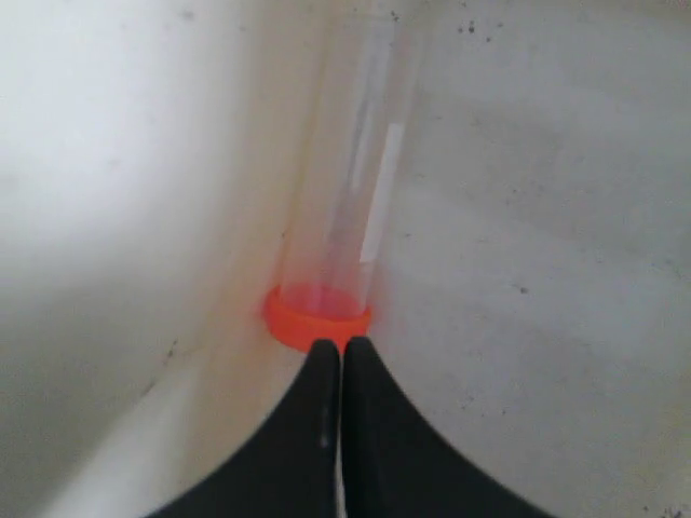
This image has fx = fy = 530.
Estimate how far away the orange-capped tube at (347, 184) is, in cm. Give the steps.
Actual size: about 2.8 cm
Opposite edges: (305, 174), (388, 195)
Size in pixels = sqrt((388 - 305)^2 + (195 - 174)^2) = 86 px
Depth = focal length * actual size / size in pixels = 530 * 2.8 / 86 = 17.3 cm
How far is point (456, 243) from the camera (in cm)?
17.1
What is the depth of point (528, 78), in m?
0.16
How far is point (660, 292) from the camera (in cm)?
15.7
